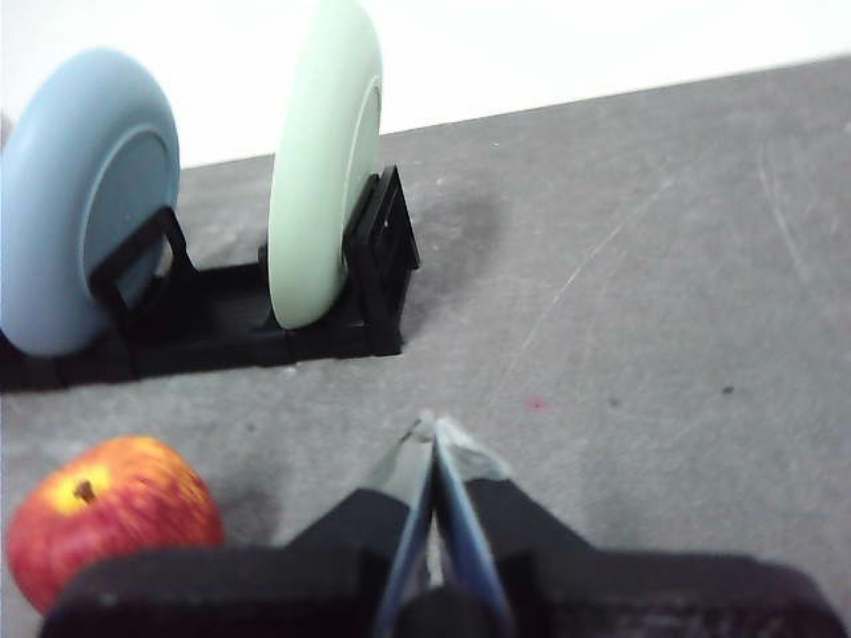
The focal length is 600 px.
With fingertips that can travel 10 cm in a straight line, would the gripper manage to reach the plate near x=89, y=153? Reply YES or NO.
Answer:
NO
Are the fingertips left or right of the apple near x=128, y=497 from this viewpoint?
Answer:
right
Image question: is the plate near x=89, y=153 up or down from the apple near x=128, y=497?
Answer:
up
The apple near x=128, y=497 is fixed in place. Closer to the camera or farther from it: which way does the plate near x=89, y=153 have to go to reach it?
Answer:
closer
